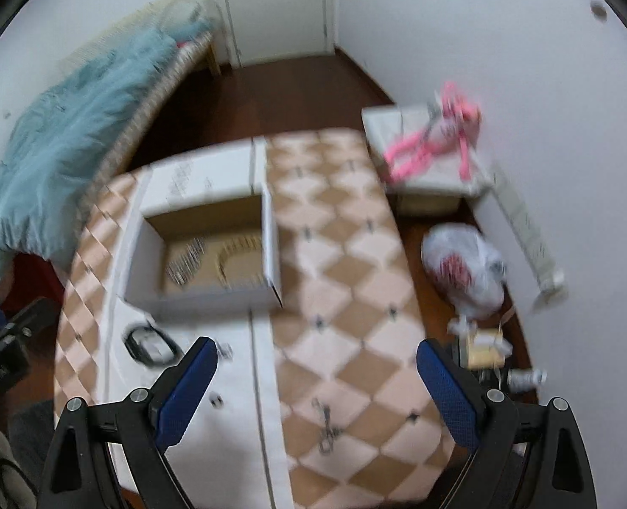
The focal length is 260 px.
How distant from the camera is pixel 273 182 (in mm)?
397

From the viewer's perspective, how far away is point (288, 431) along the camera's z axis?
0.225m

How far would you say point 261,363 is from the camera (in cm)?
26.4

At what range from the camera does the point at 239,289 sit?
9.45 inches

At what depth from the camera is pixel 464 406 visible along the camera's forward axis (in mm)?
63

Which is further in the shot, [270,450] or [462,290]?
[462,290]

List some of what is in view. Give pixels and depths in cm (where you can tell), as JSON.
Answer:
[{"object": "open cardboard box", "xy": [208, 302], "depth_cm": 26.2}, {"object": "silver chain bracelet", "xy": [187, 260]}, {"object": "pink plush toy", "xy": [438, 136], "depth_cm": 72.1}, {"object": "black band", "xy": [149, 343]}, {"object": "wooden bead bracelet", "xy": [237, 258]}, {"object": "white plastic bag", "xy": [466, 271], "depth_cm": 58.3}]

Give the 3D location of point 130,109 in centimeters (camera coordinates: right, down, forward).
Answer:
(-59.4, -48.2, 60.1)

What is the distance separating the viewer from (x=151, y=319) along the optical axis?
0.959 feet

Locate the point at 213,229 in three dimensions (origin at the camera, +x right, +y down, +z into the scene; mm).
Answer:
(-138, -36, 343)

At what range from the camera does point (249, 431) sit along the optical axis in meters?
0.225

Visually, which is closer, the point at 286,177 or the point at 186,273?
the point at 186,273

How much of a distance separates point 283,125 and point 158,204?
1040 millimetres

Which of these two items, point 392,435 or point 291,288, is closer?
point 392,435

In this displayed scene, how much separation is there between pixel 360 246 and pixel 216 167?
11.47 inches

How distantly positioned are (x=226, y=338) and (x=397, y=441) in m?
0.223

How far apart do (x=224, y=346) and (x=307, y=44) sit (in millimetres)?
2532

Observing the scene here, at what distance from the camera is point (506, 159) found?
1.846 ft
